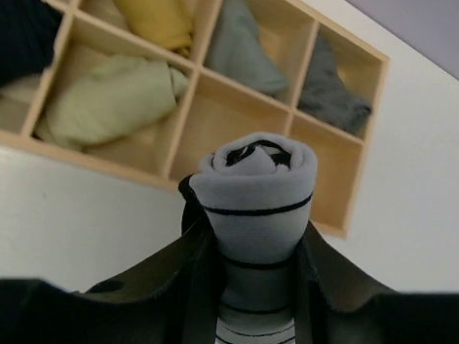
Listing them right to left as the camera sees them, which should I name first, the pale green roll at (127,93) or the dark grey sock at (326,99)?
The dark grey sock

Packing a shelf left to right in the order shown in the photo, does the pale green roll go in after or before the dark grey sock at (326,99)?
Before

